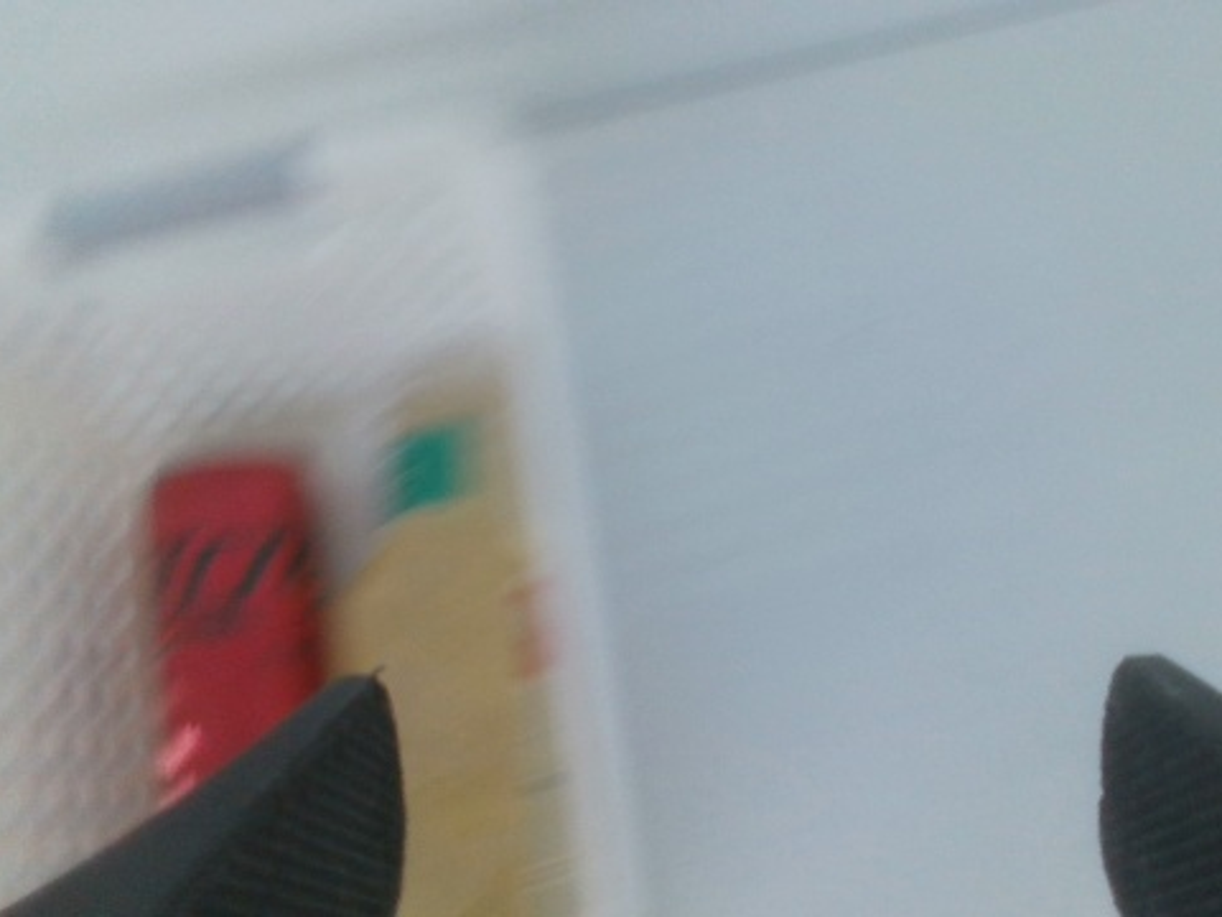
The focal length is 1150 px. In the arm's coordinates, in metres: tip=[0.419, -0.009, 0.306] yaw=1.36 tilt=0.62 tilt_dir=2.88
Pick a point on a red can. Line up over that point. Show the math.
Red can: pixel (230, 612)
Spot straight below the gripper: (704, 758)
Gap right in the image ≈ -0.148 m
Gap up in the image ≈ 0.048 m
Image right, in the arm's axes = (cos(yaw), sin(yaw)) = (cos(1.36), sin(1.36)) = (0.209, 0.978)
Image up, in the arm's axes = (-sin(yaw), cos(yaw)) = (-0.978, 0.209)
Move = gap right × image right + gap up × image up = -0.148 × (0.209, 0.978) + 0.048 × (-0.978, 0.209) = (-0.078, -0.135) m
Target = tip + move = (0.419, -0.009) + (-0.078, -0.135) = (0.341, -0.144) m
Length of the move = √((-0.078)² + (-0.135)²) = 0.156 m
Already lined up (within 0.02 m)? 0.156 ≥ 0.02, so no
